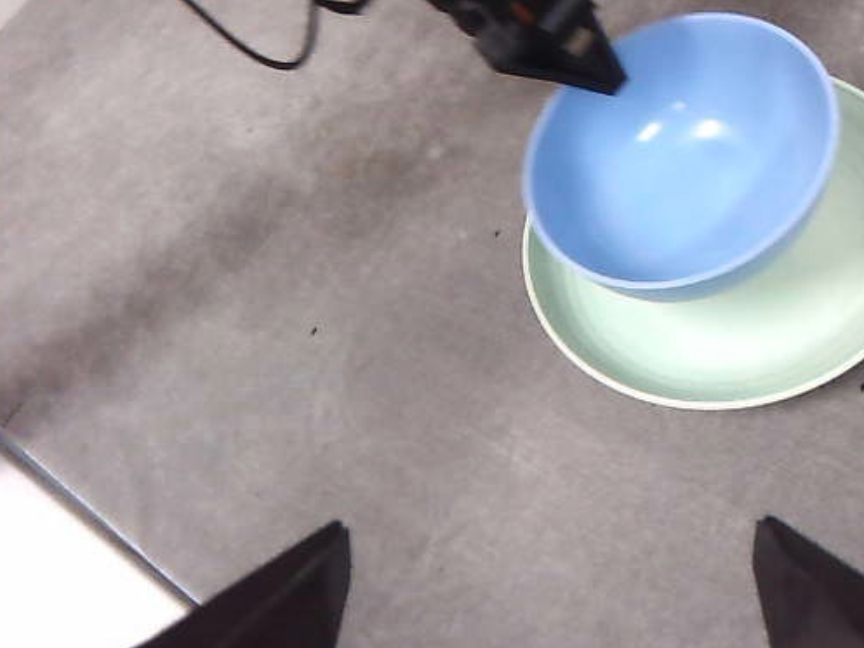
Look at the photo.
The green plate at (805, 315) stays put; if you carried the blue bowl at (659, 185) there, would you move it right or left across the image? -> right
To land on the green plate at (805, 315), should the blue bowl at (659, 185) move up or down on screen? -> down
